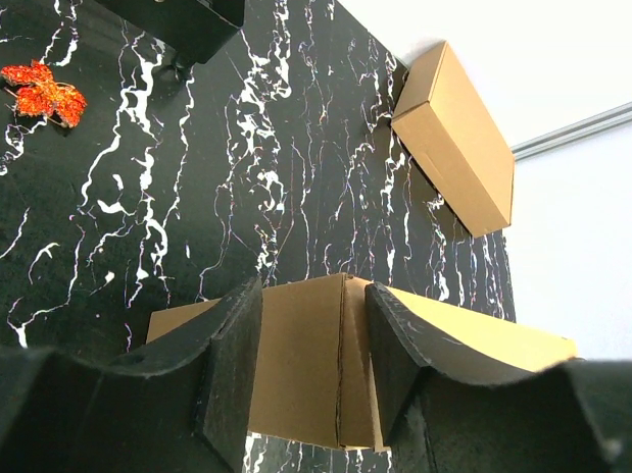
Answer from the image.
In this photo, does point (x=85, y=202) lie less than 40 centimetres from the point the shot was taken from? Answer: yes
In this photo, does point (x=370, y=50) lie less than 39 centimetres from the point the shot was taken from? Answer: no
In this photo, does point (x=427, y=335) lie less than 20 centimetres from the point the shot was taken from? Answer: yes
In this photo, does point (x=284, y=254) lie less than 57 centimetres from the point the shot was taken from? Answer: yes
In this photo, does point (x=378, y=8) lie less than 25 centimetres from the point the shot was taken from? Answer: no
